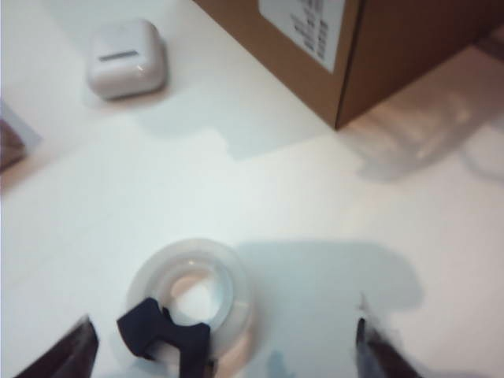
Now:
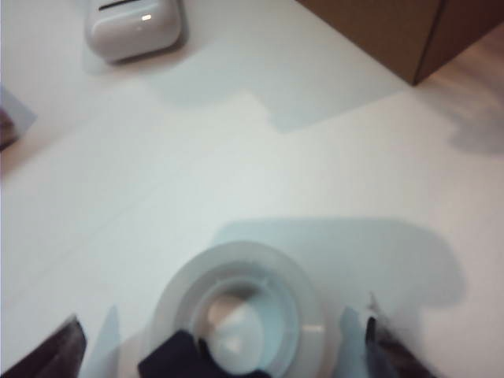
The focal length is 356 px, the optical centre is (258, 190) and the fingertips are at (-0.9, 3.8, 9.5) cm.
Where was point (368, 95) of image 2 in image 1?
[303, 135]
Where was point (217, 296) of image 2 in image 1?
[178, 276]
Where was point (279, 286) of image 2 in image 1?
[222, 270]
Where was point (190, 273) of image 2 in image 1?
[158, 259]
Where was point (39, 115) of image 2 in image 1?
[45, 138]
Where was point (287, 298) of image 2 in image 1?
[227, 278]
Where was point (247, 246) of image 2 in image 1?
[202, 241]
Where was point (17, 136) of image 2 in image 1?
[26, 154]
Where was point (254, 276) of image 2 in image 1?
[205, 262]
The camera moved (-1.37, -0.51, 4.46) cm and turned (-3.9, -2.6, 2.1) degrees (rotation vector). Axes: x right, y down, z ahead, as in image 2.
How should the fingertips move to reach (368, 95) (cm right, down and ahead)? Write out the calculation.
Match in image 1: (303, 135)
Lens distortion: small
Without the rotation = (303, 135) rotated by (3.9, 2.6, -2.1) degrees = (318, 107)
Shift in x = 318 - 368 = -50 px
Pixels from centre = 318 - 258 = 60 px
Depth = (focal length * move right - pixels from centre * move ahead) / shift = (356 * (-1.37) - 60 * 4.46) / (-50) = (-487.72 - 267.6) / (-50) = -755.32 / (-50) = 15.1 cm
Right of the camera = (x - centre x) * depth / focal length = (368 - 258) * 15.1 / 356 = 4.7 cm
Down from the camera = (y - centre y) * depth / focal length = (95 - 190) * 15.1 / 356 = -4.0 cm
Offset = (right, down, depth) - fingertips = (4.7, -4.0, 15.1) - (-0.9, 3.8, 9.5) = (5.6, -7.8, 5.6) cm
Between the fingers? no
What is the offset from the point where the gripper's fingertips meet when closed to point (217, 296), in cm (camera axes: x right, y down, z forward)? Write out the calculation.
Match in image 1: (178, 276)
Lens distortion: small
Without the rotation = (178, 276) rotated by (3.9, 2.6, -2.1) degrees = (198, 253)
Shift in y = 253 - 296 = -43 px
Pixels from centre = 253 - 190 = 63 px
Depth = (focal length * move down - pixels from centre * move ahead) / shift = (356 * (-0.51) - 63 * 4.46) / (-43) = (-181.56 - 280.98) / (-43) = -462.54 / (-43) = 10.8 cm
Right of the camera = (x - centre x) * depth / focal length = (217 - 258) * 10.8 / 356 = -1.2 cm
Down from the camera = (y - centre y) * depth / focal length = (296 - 190) * 10.8 / 356 = 3.2 cm
Offset = (right, down, depth) - fingertips = (-1.2, 3.2, 10.8) - (-0.9, 3.8, 9.5) = (-0.3, -0.6, 1.3) cm
Between the fingers? maybe
